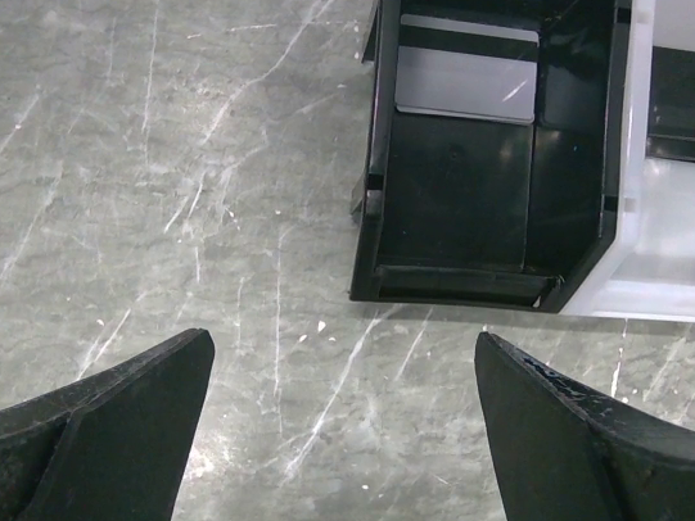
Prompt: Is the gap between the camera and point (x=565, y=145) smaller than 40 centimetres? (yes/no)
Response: yes

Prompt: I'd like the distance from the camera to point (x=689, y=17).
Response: roughly 29.0 centimetres

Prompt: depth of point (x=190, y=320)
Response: roughly 29.4 centimetres

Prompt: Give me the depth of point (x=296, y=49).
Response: roughly 30.3 centimetres

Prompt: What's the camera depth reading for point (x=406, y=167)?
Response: roughly 30.3 centimetres

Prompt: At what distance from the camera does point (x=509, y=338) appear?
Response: roughly 30.9 centimetres

